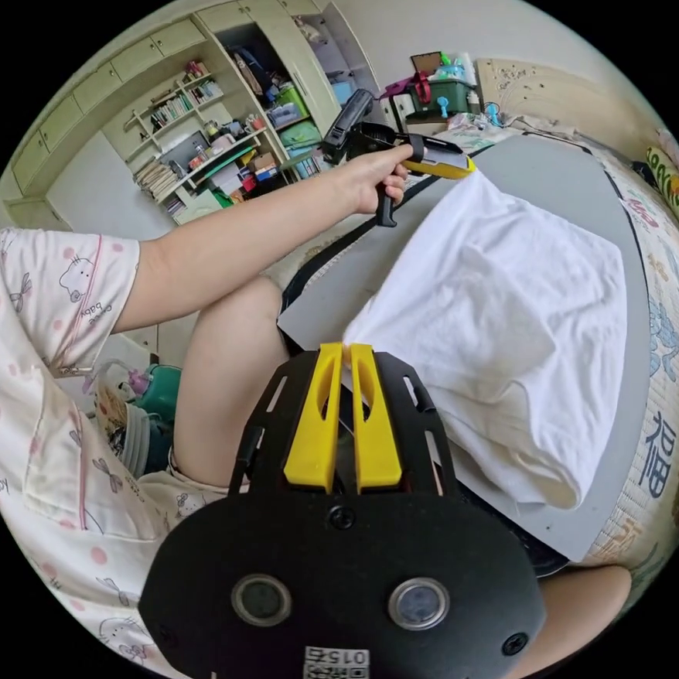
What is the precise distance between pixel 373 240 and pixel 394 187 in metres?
0.108

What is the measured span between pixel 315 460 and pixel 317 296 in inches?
12.05

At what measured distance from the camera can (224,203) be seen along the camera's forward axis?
1.908 metres

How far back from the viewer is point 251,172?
78.29 inches

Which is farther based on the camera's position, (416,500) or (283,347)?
(283,347)

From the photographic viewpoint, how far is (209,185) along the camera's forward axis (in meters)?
1.788

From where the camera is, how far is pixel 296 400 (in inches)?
3.29

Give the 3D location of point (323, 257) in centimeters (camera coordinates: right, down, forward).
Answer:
(-3.2, -16.2, 41.3)

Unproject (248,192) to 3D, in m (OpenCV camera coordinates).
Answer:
(-1.100, -1.776, 2.174)

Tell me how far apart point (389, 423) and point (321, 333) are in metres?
0.238

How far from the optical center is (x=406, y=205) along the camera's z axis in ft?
1.356

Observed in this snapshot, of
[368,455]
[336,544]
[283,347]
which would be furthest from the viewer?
[283,347]

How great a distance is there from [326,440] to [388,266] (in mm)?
303

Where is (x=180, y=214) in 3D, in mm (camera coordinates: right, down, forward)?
(-1603, -1269, 1661)

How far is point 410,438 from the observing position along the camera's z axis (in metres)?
0.067

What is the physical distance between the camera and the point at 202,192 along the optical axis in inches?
68.44

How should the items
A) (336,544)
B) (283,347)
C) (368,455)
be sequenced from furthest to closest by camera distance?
(283,347) > (368,455) > (336,544)

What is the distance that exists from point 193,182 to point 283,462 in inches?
104.37

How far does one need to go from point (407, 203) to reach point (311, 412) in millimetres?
499

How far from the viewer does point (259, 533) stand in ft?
0.123

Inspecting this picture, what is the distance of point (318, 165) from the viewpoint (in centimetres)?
217.6

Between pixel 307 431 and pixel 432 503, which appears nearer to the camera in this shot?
pixel 432 503
